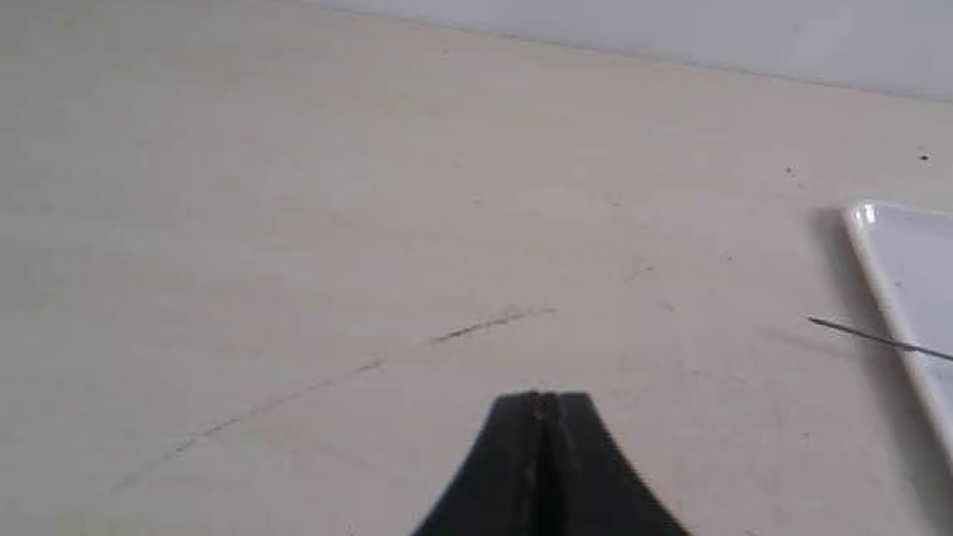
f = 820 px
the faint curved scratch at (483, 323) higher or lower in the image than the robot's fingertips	higher
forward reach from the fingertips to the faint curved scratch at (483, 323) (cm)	24.6
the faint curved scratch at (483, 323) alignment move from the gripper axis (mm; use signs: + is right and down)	[-24, 103]
